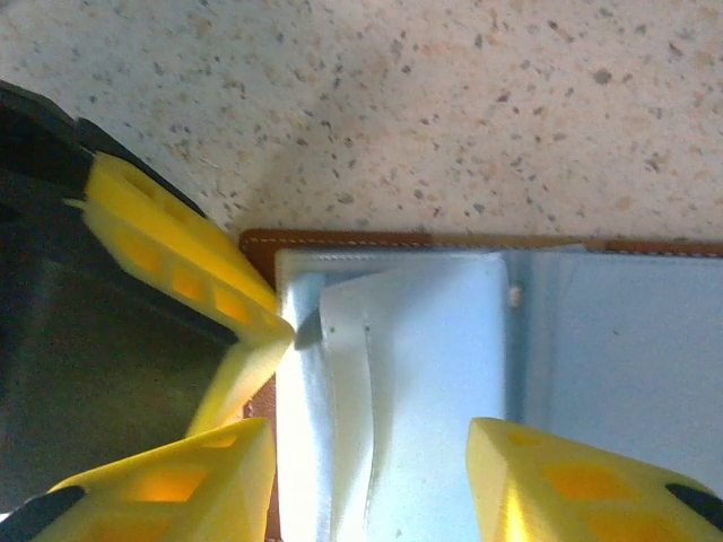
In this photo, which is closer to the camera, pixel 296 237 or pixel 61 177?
pixel 61 177

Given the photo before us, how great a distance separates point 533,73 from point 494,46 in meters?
0.012

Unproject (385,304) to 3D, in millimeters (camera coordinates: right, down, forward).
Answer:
(6, 8, 124)

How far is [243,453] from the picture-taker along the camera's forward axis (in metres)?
0.075

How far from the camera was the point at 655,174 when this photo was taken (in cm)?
10.6

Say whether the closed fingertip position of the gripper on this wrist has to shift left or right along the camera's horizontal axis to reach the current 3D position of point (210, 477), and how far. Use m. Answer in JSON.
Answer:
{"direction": "left", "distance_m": 0.025}

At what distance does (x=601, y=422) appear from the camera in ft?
0.390

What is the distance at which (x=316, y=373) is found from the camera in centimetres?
13.3

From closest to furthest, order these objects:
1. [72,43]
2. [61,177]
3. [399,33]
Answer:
1. [61,177]
2. [399,33]
3. [72,43]

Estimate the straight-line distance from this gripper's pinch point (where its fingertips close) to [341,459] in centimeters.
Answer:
5.0

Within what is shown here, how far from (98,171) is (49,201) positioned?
0.078 ft

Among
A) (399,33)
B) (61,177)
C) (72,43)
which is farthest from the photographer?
(72,43)

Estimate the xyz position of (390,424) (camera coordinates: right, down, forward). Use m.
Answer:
(0.008, 0.044, 0.131)

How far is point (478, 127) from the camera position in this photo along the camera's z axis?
4.49 inches

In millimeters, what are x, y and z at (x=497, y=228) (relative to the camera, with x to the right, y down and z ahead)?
(36, -12, 117)

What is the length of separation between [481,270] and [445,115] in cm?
4.2

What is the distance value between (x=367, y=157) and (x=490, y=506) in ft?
0.291

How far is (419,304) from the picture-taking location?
123 millimetres

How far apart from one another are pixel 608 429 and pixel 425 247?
0.230ft

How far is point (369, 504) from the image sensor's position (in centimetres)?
13.7

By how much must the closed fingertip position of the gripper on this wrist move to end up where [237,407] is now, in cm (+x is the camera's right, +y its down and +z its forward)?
(-3.1, -0.3, 1.2)

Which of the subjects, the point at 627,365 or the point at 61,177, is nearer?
the point at 61,177

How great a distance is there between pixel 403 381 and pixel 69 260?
90 millimetres

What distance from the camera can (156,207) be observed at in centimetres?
10.7

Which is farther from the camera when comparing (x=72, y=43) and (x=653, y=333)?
(x=72, y=43)

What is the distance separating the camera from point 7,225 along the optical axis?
0.065 m

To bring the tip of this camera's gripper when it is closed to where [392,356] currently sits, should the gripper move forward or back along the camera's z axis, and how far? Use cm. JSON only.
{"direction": "forward", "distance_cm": 3.4}
